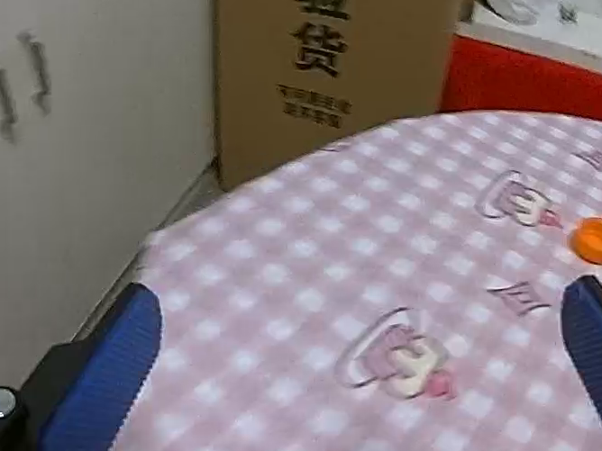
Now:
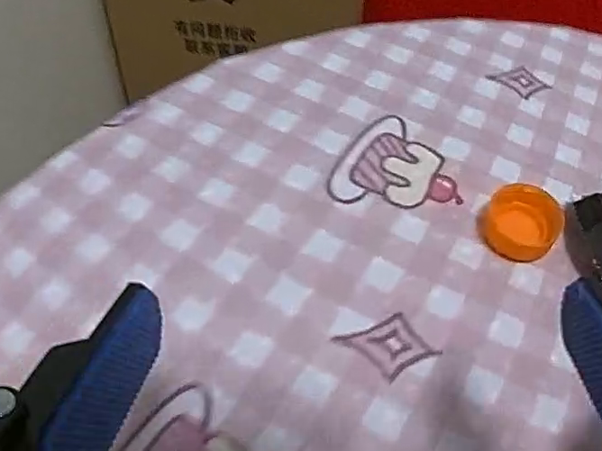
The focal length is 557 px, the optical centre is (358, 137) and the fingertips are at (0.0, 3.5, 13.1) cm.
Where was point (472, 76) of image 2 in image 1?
[565, 153]
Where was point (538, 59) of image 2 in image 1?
out of view
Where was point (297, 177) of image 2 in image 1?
[460, 199]
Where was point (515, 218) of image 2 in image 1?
[592, 239]
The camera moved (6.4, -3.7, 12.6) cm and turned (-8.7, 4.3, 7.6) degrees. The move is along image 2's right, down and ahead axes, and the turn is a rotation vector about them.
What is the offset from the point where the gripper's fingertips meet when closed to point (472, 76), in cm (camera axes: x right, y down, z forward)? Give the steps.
Match in image 1: (565, 153)
Lens distortion: too large to triangulate
Depth by eye ≈ 27.9 cm
Right of the camera = (x − centre x) × depth ÷ focal length = (472 − 358) × 27.9 ÷ 557 = 5.7 cm
Down from the camera = (y − centre y) × depth ÷ focal length = (76 − 137) × 27.9 ÷ 557 = -3.1 cm
From the fingertips = (right, down, depth) − fingertips = (5.7, -3.1, 27.9) − (0.0, 3.5, 13.1) = (5.7, -6.6, 14.8) cm
Would closing now pinch that exact spot? no
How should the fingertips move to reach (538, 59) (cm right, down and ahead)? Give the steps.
Match in image 1: out of view, so can't triangulate
Depth by eye ≈ 29.3 cm
Right of the camera ≈ 9.9 cm
Down from the camera ≈ -4.3 cm
From the fingertips = (right, down, depth) − fingertips = (9.9, -4.3, 29.3) − (0.0, 3.5, 13.1) = (9.9, -7.8, 16.2) cm
Would closing now pinch that exact spot? no
